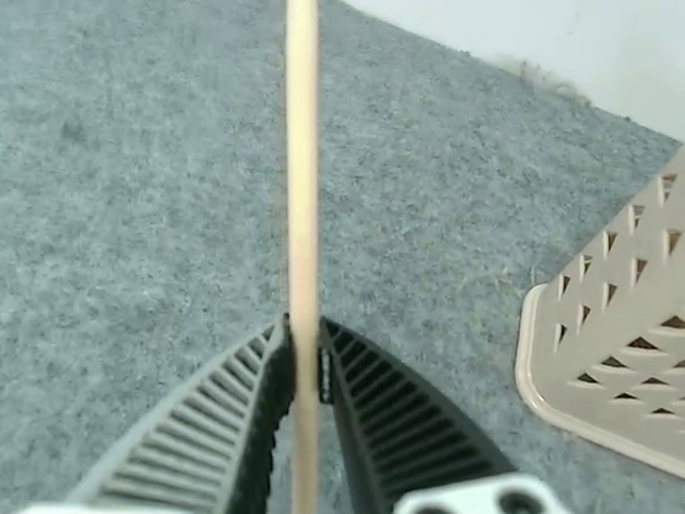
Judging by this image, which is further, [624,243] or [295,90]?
[624,243]

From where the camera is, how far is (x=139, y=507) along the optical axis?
0.079 meters

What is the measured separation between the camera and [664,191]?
18.4 centimetres

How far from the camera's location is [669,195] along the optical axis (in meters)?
0.179

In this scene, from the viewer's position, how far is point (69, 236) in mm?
226

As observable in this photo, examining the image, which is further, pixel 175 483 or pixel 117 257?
pixel 117 257

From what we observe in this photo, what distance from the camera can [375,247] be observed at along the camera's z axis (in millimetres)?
263

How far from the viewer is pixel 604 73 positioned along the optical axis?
36.0cm

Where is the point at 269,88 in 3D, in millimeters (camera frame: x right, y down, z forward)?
(-40, -92, 305)

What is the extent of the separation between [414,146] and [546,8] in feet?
0.428

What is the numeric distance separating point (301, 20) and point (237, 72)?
0.205 m

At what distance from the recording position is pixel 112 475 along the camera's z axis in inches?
3.32

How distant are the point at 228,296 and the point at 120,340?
0.043 metres

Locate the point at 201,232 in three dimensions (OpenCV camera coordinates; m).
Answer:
(-0.061, -0.011, 0.243)

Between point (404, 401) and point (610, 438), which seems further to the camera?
point (610, 438)

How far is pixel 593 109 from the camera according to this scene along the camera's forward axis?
371 millimetres

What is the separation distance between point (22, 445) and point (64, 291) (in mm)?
57

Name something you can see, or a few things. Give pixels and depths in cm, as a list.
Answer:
- chopstick (301, 143): 11.8 cm
